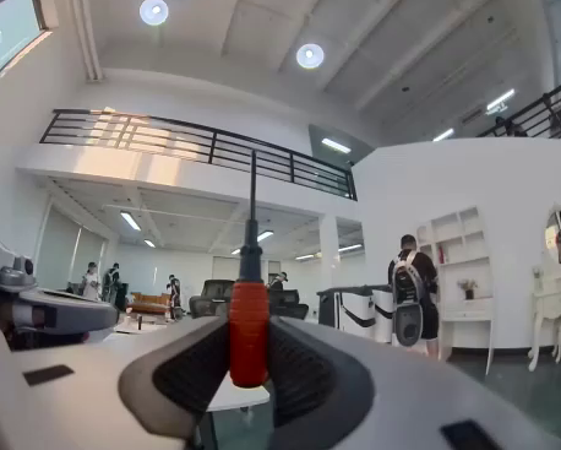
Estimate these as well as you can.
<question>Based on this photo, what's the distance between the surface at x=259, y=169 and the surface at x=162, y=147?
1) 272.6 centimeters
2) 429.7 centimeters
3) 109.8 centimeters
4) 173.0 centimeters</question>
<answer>4</answer>
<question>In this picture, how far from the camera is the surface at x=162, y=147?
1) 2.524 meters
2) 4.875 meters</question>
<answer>1</answer>
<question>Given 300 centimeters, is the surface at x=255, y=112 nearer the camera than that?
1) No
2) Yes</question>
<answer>1</answer>
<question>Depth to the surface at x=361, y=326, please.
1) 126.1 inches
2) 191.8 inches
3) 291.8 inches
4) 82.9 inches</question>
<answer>4</answer>
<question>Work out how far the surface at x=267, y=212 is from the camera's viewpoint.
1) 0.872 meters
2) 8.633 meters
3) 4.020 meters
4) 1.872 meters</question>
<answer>3</answer>
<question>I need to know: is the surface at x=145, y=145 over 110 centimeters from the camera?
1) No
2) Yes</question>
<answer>2</answer>
